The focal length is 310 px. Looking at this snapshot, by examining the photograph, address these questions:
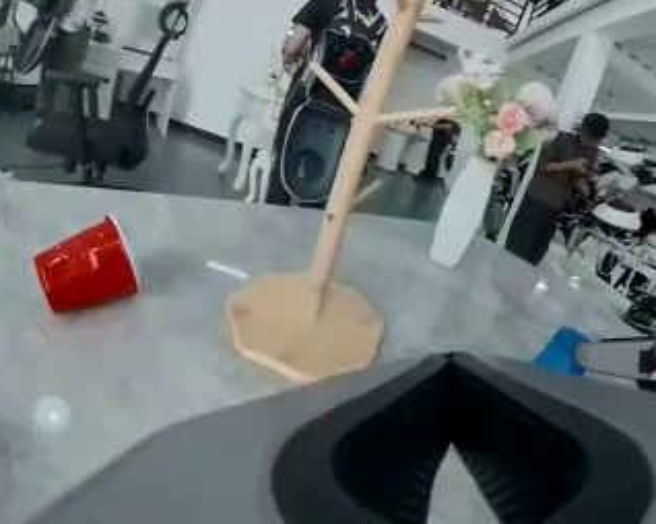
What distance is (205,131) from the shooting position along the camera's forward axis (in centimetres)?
350.5

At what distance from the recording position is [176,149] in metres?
2.980

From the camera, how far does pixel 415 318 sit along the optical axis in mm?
391

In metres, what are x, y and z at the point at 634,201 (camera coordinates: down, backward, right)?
(-0.294, -1.212, 1.763)

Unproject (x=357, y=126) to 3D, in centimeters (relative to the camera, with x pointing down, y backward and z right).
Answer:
(-11.1, -24.4, 2.0)

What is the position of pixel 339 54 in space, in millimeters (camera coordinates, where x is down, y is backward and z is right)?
(-897, -1206, -4)

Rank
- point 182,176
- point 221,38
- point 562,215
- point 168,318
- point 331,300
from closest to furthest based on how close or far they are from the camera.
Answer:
point 168,318, point 331,300, point 562,215, point 182,176, point 221,38

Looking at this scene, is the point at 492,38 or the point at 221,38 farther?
the point at 492,38

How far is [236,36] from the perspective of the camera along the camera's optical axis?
2.996 metres

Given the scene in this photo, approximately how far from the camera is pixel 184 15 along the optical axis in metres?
1.306

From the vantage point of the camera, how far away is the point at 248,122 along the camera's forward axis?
2451 mm

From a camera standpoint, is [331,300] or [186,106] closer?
[331,300]

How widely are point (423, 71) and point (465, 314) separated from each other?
17.947 ft

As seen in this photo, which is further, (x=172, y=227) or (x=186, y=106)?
(x=186, y=106)

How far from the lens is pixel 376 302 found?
1.333 ft

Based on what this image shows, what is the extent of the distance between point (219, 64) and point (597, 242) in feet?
12.948

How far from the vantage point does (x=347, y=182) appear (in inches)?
10.51

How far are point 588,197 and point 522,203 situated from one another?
453 mm

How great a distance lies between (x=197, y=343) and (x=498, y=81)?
0.497 m

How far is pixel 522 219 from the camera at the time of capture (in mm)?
1782

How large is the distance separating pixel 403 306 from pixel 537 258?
76.29 inches

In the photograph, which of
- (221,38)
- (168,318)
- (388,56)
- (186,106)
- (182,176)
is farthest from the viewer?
(186,106)

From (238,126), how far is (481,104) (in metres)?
2.620
